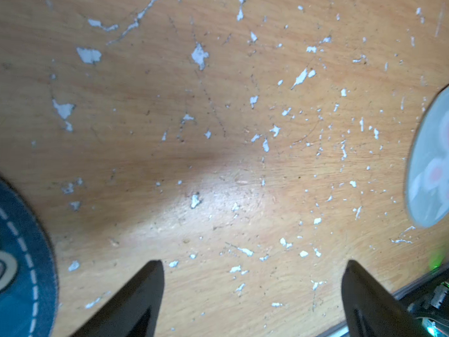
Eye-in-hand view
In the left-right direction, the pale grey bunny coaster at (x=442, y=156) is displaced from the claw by 0.26 m right.
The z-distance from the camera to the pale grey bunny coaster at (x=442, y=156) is 0.28 m.
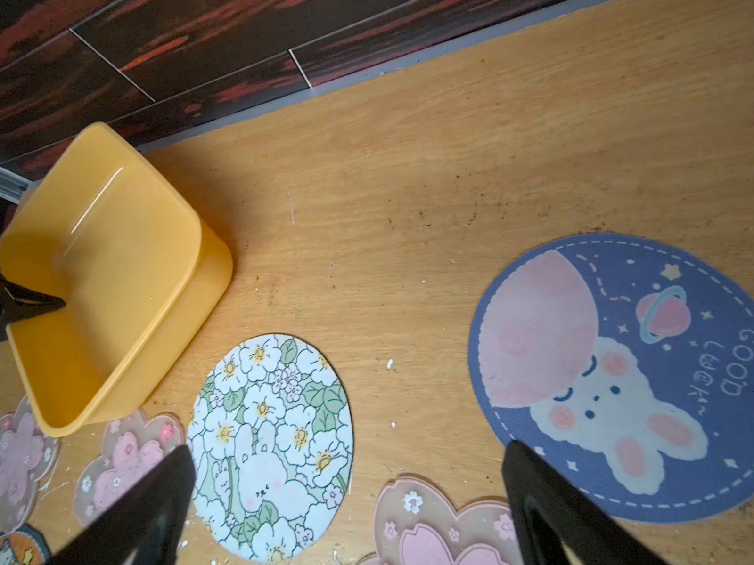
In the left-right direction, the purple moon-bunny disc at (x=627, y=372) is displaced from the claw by 0.19 m right.
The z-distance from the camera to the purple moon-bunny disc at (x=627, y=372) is 0.21 m.
